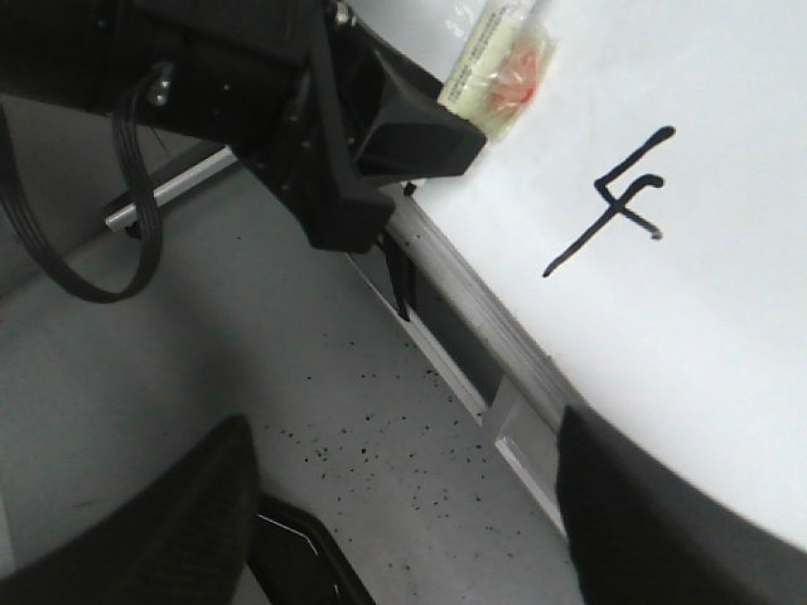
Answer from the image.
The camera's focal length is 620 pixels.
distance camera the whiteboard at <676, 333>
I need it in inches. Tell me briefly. About 9.2 inches from the camera.
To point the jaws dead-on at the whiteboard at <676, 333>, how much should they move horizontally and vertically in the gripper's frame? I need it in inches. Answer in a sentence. It's 4.0 inches right and 1.1 inches down in the gripper's frame.
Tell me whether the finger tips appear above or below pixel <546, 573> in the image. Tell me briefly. The finger tips appear above pixel <546, 573> in the image.
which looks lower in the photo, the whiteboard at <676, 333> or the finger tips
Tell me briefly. In the photo, the finger tips appear lower than the whiteboard at <676, 333>.
